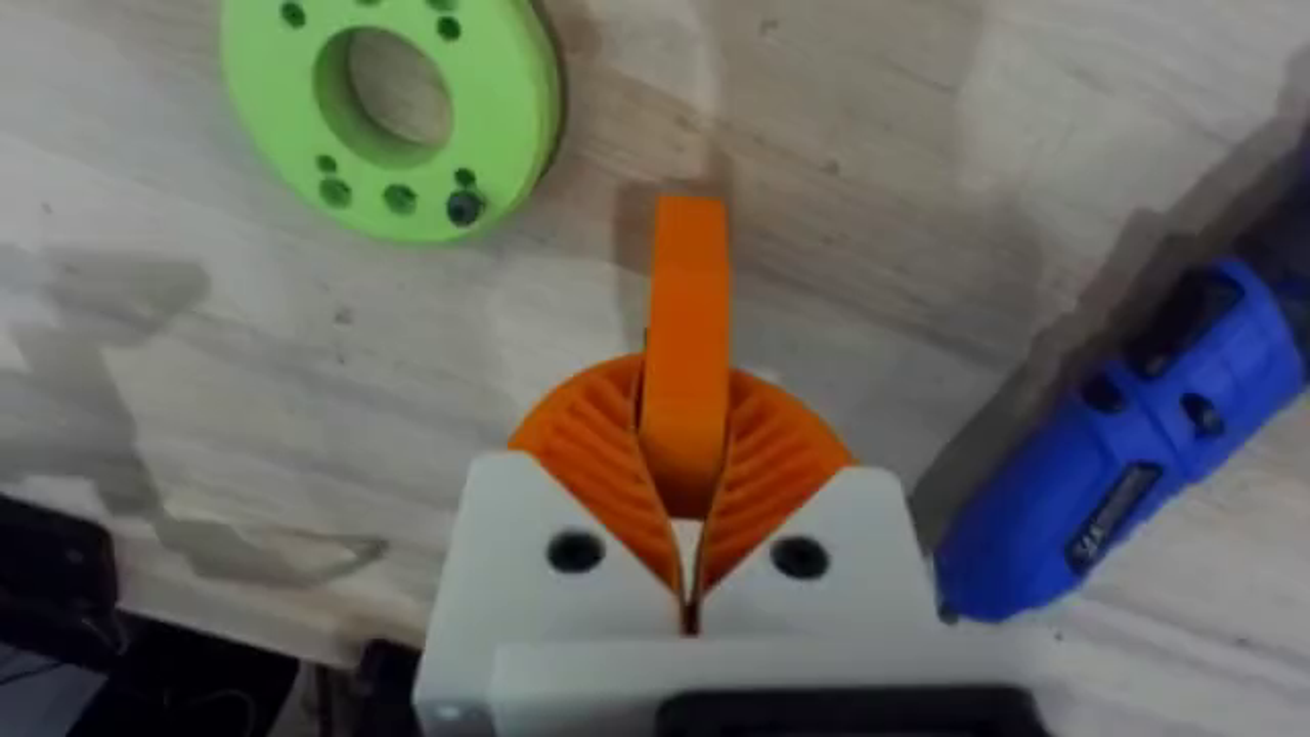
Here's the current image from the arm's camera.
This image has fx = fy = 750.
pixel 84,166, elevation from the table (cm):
0.0
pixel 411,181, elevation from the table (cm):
2.0
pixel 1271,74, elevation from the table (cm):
0.0
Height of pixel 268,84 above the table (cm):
2.0
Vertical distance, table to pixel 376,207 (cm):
2.0
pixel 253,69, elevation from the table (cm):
2.0
